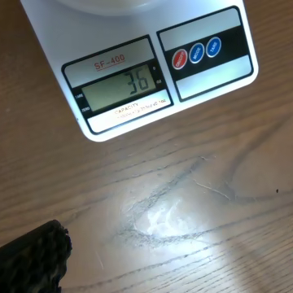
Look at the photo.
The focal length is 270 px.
[request] What distance along the pointing axis separates the jaws from the scale located at (x=159, y=64), in m? Round it. Leave out the unit.
[reply] 0.14
[request] which way to nudge the arm for the scale located at (x=159, y=64), left or right
[reply] left
